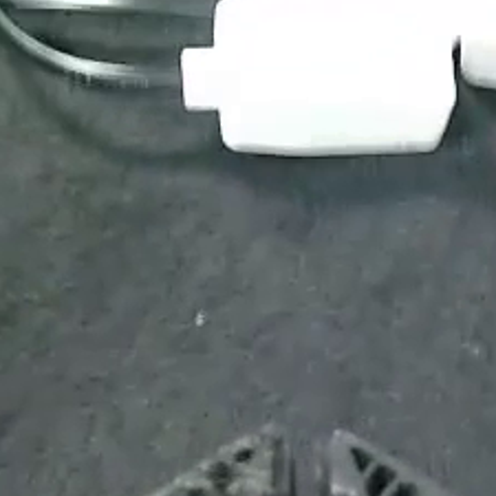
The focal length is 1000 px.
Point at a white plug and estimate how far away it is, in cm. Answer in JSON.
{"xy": [309, 69], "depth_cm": 20.4}
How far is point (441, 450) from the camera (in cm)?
18.8
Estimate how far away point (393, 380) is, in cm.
19.4
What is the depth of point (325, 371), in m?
0.195
